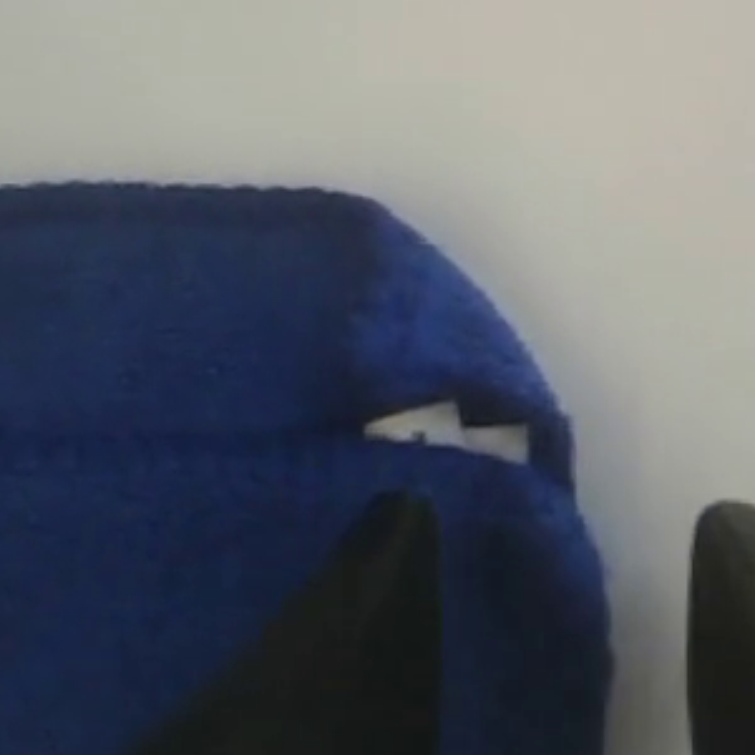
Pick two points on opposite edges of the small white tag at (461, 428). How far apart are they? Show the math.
Real size ≈ 1.6 cm
Opposite edges: (386, 415), (527, 440)
Size in the image = √((527 - 386)² + (440 - 415)²) = 143 px
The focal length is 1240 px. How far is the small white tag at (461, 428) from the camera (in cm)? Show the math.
Depth = focal length × real size / size in the image = 1240 × 1.6 / 143 = 13.9 cm
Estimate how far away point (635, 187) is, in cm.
14.7
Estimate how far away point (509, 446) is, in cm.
13.7
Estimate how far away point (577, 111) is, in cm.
15.1
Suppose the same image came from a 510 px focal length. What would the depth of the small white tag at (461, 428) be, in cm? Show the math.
Depth = focal length × real size / size in the image = 510 × 1.6 / 143 = 5.7 cm
